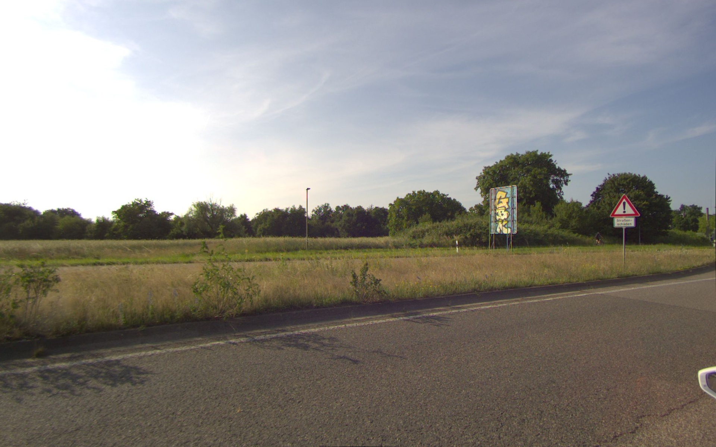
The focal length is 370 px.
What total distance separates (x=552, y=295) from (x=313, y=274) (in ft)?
16.8

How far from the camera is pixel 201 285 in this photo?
19.7 ft

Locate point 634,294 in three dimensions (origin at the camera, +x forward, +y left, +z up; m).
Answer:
(8.09, -6.02, -1.45)

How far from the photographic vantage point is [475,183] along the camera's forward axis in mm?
70377

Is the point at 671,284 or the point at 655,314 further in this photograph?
the point at 671,284

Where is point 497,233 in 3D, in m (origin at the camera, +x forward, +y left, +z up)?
(40.34, -15.02, -0.79)

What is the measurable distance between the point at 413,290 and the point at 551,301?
275 centimetres

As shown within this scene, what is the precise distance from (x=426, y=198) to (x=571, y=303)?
226 ft

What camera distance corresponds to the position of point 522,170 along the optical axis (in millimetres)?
66380

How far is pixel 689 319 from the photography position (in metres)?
5.87

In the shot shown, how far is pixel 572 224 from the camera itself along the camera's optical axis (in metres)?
54.0

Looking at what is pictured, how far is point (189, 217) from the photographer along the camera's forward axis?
230 feet

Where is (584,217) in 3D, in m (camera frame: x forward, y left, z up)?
(55.82, -34.07, 1.31)

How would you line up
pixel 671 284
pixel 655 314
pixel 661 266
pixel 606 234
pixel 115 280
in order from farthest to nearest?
pixel 606 234 → pixel 661 266 → pixel 671 284 → pixel 655 314 → pixel 115 280

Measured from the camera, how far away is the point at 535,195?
62.6m

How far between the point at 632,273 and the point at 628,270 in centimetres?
40

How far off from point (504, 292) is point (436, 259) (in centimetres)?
267

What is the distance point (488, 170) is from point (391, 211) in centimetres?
2094

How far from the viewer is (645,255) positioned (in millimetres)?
13468

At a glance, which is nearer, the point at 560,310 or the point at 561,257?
the point at 560,310

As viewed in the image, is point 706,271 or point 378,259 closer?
point 378,259

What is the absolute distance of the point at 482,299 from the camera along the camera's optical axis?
730cm

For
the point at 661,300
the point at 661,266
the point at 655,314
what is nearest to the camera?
the point at 655,314
